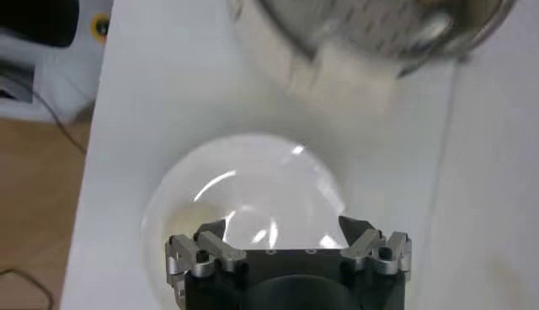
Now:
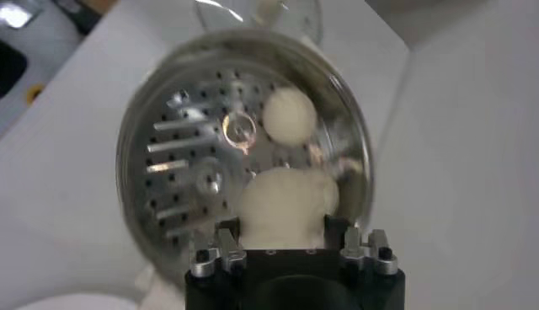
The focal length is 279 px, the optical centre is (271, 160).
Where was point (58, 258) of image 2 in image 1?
[200, 116]
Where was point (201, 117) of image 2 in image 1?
out of view
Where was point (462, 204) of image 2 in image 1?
out of view
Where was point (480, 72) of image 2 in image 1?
out of view
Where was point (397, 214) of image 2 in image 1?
out of view
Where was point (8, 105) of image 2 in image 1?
[81, 45]
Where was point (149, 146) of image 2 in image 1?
out of view
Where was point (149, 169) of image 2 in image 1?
out of view
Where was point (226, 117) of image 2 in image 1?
out of view
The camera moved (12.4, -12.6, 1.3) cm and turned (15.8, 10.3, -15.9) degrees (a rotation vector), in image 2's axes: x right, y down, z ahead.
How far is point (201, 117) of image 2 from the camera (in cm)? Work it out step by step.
In image 1: out of view, so can't triangulate
Depth ≈ 33.8 cm
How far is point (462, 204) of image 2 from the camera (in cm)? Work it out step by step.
In image 1: out of view, so can't triangulate
Depth ≈ 45.6 cm
